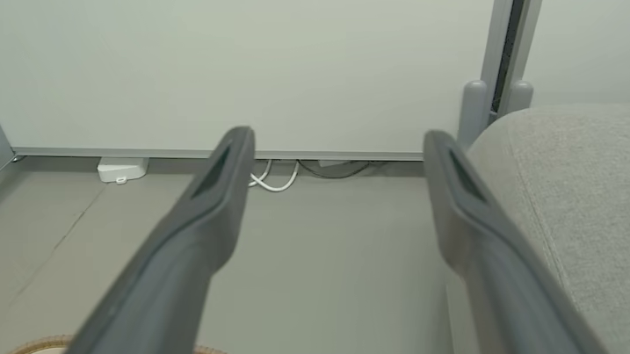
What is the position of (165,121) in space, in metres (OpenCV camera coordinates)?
(-0.295, -0.111, 0.860)

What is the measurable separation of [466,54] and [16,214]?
36.19 inches

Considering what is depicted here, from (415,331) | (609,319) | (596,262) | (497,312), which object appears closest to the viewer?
(497,312)

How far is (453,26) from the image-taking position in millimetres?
675

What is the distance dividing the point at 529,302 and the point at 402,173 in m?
0.880

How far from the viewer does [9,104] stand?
868 mm

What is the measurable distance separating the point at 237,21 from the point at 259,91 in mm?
137

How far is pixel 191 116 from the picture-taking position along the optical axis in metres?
0.845

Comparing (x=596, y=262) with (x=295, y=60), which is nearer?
(x=596, y=262)

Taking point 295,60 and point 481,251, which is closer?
point 481,251

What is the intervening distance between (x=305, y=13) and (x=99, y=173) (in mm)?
581

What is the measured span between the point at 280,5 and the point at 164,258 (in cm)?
67.2

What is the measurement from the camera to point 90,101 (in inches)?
33.26

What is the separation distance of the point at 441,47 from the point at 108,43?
586 mm

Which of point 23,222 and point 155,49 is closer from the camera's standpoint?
point 155,49

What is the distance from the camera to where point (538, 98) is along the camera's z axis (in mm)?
750

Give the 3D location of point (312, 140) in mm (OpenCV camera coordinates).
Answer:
(-6, -73, 857)

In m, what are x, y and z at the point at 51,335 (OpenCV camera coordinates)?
(-0.390, 0.234, 0.685)

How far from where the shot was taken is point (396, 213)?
0.840 meters

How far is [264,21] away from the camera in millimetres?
701

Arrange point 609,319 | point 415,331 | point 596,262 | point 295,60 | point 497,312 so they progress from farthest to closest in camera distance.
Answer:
1. point 295,60
2. point 415,331
3. point 596,262
4. point 609,319
5. point 497,312

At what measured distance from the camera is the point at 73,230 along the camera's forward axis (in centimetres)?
85.5

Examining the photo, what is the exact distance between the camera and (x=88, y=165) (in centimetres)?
100.6
